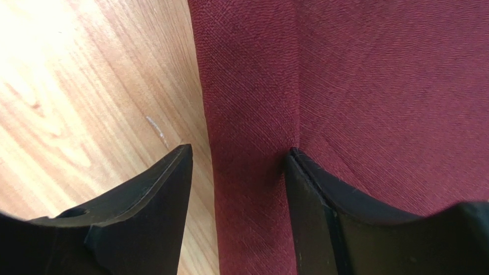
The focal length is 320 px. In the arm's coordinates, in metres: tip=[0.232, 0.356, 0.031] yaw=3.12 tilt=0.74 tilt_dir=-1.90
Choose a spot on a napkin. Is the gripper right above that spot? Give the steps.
Napkin: pixel (409, 52)
Going straight down, the gripper lands at: (233, 150)
Error right in the image: about 0.104 m
Error up in the image: about 0.047 m
Image right, in the arm's axes = (cos(yaw), sin(yaw)) = (cos(3.12), sin(3.12)) = (-1.000, 0.022)
Image up, in the arm's axes = (-sin(yaw), cos(yaw)) = (-0.022, -1.000)
Move = error right * image right + error up * image up = 0.104 * (-1.000, 0.022) + 0.047 * (-0.022, -1.000) = (-0.105, -0.045) m
New position = tip + move = (0.232, 0.356) + (-0.105, -0.045) = (0.127, 0.311) m
Length of the move = sqrt((-0.105)^2 + (-0.045)^2) = 0.114 m
Lined up (within 0.02 m)? 0.114 >= 0.02, so no
